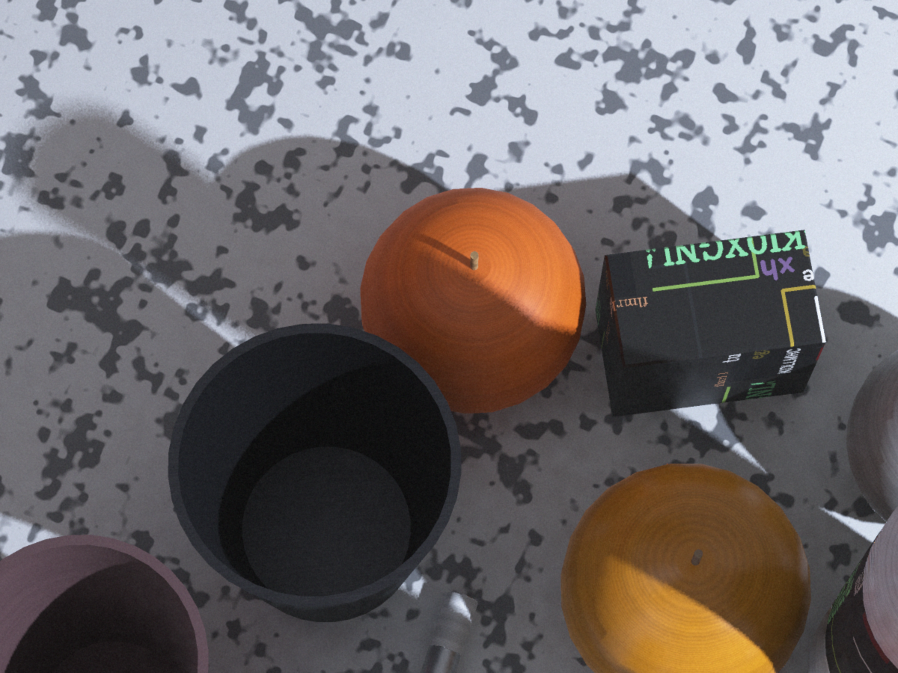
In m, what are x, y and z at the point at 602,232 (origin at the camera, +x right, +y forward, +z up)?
(0.051, 0.886, 0.035)

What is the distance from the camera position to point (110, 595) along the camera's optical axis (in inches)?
31.49

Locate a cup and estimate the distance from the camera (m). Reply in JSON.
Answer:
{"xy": [315, 469], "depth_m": 0.856}

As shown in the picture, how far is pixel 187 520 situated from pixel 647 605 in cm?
13.7

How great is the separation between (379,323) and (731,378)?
114 millimetres

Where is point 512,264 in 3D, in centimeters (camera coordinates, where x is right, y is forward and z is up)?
(1.9, 81.3, 2.2)

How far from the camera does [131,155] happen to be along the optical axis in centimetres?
89.4

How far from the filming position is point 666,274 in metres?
0.822

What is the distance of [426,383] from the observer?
78.2 cm

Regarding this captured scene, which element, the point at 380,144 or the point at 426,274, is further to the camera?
the point at 380,144

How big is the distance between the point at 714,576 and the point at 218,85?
9.98 inches

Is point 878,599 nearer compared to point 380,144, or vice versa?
point 878,599

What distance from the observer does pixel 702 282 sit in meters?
0.822

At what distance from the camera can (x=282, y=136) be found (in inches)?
35.29

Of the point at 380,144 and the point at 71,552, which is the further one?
the point at 380,144

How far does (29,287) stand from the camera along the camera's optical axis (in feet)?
2.886

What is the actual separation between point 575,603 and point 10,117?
0.863 ft

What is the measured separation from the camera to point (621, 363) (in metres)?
0.816
